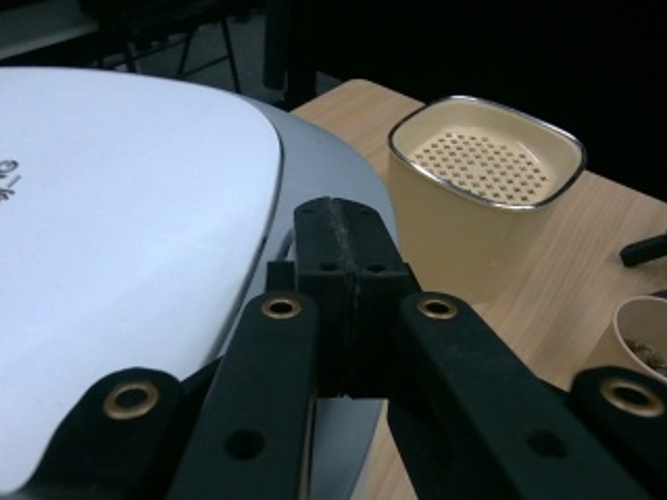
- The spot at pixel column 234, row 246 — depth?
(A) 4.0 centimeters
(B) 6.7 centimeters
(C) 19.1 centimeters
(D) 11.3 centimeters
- D
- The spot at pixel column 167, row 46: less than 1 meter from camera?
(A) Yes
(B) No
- B
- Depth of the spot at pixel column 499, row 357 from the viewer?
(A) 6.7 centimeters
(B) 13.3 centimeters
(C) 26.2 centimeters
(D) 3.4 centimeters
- A
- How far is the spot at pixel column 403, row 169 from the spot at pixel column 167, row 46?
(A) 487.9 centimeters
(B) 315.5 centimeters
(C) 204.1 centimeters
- C
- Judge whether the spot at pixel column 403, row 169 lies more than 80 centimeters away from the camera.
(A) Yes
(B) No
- B
